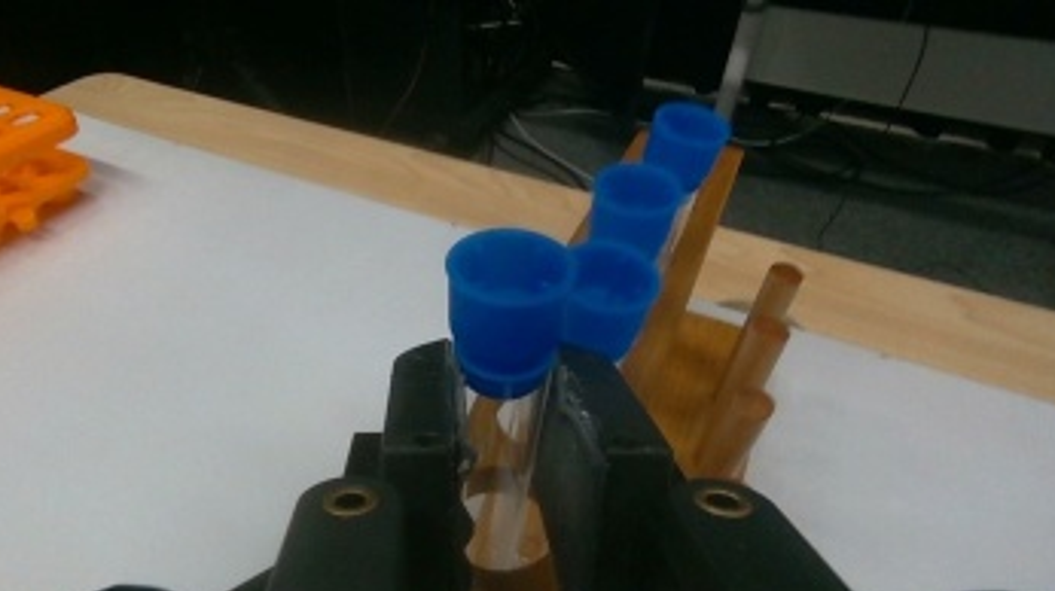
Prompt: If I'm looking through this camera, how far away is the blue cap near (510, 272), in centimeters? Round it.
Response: Somewhere near 8 cm.

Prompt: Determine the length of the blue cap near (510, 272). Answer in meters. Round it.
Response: My estimate is 0.02 m.

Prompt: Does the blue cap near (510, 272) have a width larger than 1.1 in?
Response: No.

